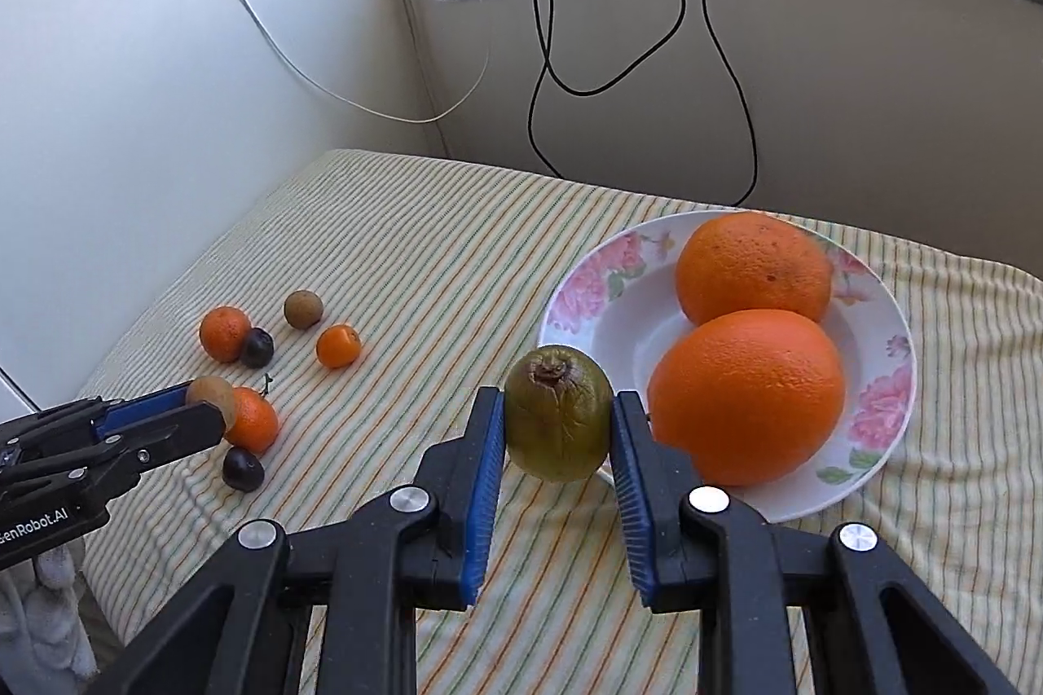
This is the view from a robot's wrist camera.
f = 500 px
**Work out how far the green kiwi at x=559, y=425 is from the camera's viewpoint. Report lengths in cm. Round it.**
In camera coordinates, the green kiwi at x=559, y=425 has a depth of 11 centimetres.

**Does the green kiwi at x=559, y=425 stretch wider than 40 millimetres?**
no

